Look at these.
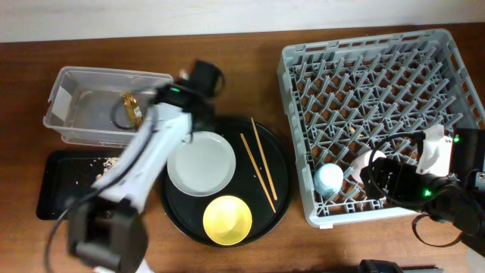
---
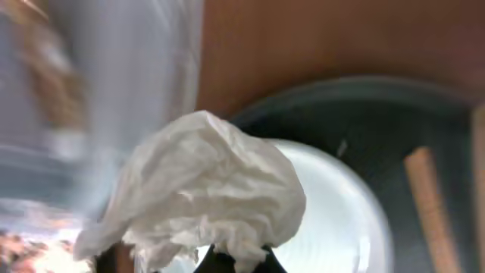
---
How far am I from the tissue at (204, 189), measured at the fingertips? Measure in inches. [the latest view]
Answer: 0.8
